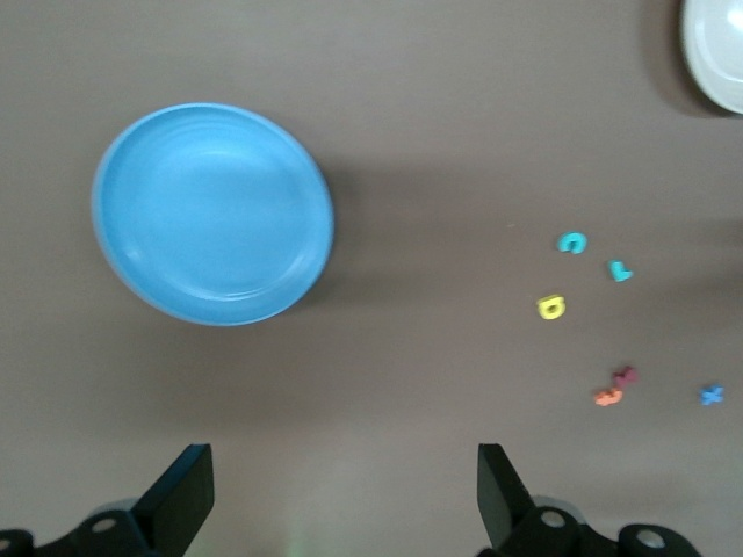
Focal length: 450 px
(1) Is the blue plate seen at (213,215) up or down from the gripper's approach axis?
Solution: Up
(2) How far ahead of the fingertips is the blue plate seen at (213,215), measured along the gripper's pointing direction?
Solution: 0.248 m
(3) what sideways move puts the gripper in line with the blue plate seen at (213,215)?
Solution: Left: 0.136 m
